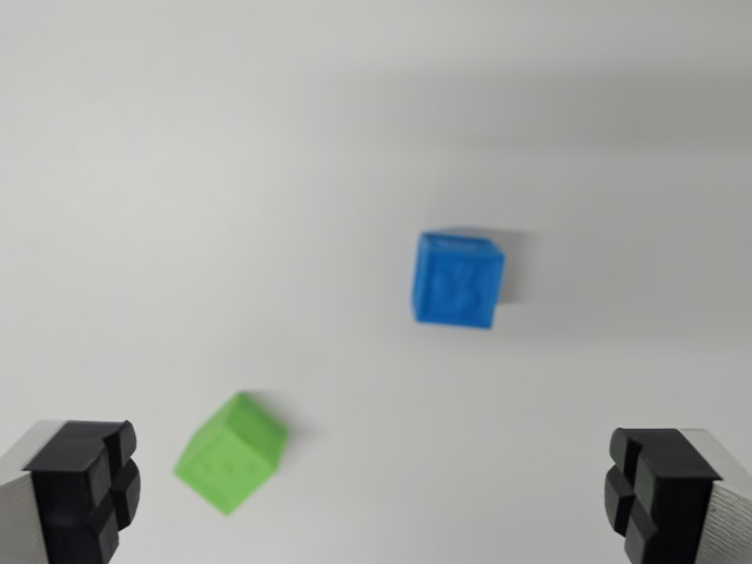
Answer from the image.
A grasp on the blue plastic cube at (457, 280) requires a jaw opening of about 2 inches.
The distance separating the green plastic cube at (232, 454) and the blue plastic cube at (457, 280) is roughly 8 inches.
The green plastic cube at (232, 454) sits 17 inches from the camera.
